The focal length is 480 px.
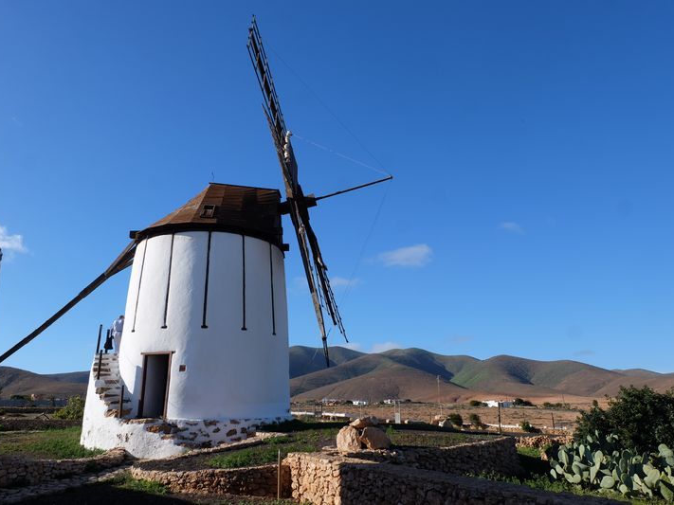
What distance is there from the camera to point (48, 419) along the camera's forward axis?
2628cm

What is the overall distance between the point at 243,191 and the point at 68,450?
444 inches

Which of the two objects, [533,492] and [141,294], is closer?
[533,492]

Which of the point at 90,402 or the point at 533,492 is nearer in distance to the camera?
the point at 533,492

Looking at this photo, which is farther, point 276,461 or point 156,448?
point 156,448

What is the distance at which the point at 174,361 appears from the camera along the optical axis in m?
16.3

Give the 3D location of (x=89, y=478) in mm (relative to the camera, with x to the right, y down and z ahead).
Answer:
(-6171, 5648, 12060)

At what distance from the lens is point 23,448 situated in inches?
629

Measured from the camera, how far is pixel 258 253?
18.5m

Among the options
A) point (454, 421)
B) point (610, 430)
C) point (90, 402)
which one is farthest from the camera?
point (454, 421)

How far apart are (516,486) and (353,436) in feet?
16.4

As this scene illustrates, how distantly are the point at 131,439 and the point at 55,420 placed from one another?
12.9 m

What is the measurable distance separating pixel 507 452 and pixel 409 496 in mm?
8406

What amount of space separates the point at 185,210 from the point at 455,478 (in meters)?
15.1

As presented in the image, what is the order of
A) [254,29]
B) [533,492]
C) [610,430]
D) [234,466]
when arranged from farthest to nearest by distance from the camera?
[254,29]
[610,430]
[234,466]
[533,492]

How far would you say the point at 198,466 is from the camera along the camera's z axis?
11307mm

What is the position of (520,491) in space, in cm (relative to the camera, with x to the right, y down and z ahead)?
(247, 321, 650)

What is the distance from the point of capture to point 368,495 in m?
8.40

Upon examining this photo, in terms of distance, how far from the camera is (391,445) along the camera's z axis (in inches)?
476

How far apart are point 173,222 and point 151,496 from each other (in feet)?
34.6

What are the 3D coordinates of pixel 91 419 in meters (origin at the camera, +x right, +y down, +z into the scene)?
(-8.36, 5.68, 16.46)

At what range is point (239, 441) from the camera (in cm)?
1575

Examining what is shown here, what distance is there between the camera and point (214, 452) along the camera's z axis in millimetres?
12964
